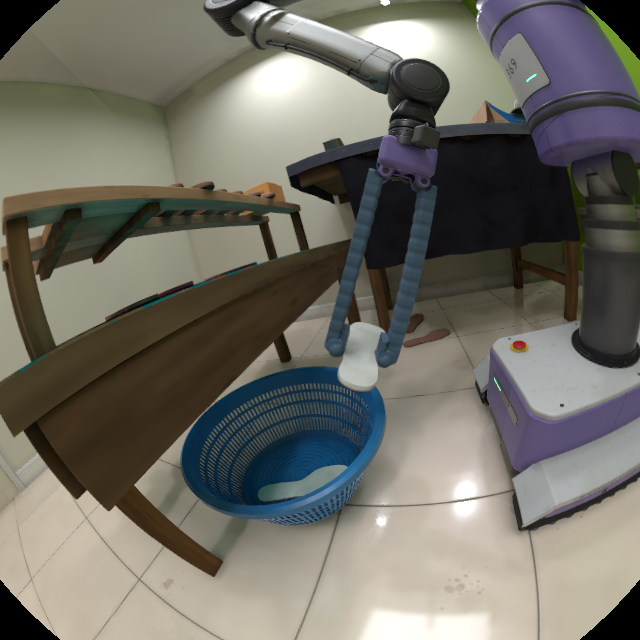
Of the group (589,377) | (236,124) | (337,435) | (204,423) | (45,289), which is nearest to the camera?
(589,377)

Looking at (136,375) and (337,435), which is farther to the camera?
(337,435)

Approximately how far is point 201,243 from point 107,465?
2260 millimetres

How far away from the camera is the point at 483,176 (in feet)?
2.14

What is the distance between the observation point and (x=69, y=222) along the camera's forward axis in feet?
0.68

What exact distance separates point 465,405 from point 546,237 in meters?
0.72

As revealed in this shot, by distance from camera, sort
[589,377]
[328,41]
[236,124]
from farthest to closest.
[236,124] → [589,377] → [328,41]

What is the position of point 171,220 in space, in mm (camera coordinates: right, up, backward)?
(-412, 276, -566)

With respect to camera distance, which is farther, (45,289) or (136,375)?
(45,289)

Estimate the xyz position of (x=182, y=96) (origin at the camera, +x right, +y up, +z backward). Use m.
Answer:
(-1.384, 2.249, -1.491)

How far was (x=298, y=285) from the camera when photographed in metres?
0.45

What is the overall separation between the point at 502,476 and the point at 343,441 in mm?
441

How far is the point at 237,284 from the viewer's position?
281 millimetres

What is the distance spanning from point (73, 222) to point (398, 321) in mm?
515

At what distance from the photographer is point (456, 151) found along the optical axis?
0.64 meters

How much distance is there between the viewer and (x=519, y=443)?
11.86 inches

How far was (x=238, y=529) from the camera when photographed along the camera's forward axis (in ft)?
1.38

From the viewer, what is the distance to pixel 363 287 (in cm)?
175.8

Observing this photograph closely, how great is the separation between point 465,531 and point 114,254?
218.0 centimetres

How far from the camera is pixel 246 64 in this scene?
4.168 ft

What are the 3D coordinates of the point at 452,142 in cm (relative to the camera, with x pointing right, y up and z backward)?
(47.2, 63.3, -63.7)

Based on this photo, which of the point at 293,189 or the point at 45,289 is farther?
the point at 293,189

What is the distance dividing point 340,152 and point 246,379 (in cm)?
111.7
